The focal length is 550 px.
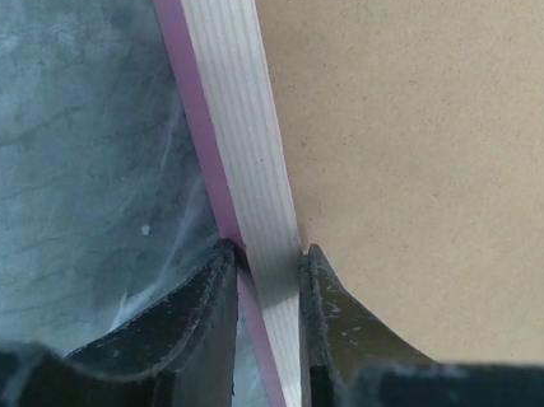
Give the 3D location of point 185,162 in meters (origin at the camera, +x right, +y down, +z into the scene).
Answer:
(-0.022, -0.011, 0.140)

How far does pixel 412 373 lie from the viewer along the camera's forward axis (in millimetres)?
34

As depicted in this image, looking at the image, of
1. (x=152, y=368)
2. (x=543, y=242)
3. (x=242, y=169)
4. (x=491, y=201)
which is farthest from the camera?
(x=543, y=242)

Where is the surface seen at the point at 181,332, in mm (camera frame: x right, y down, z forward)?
(-14, 20, 86)

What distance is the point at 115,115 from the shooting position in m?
0.126

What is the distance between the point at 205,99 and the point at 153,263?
0.167 feet

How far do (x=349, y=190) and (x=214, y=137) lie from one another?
0.054m

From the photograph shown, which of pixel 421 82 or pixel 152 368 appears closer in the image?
pixel 152 368

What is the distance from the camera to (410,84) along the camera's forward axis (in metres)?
0.156

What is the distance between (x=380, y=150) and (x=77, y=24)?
0.090m

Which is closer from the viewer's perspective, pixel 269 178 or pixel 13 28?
pixel 13 28

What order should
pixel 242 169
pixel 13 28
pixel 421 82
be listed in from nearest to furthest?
1. pixel 13 28
2. pixel 242 169
3. pixel 421 82

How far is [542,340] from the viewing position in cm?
28.1

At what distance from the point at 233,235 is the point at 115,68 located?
0.169 feet

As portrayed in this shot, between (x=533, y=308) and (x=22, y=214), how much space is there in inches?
9.05

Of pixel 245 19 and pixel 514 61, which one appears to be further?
pixel 514 61

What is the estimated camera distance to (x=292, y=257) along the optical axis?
0.504 feet

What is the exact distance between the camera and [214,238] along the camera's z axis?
0.506ft

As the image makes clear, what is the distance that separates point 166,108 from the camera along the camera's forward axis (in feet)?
0.429

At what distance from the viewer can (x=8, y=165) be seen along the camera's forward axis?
0.394ft

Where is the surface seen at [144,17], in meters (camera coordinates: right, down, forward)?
(-0.028, -0.041, 0.119)

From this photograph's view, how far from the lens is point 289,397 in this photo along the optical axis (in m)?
0.183

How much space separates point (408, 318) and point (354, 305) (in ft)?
0.395
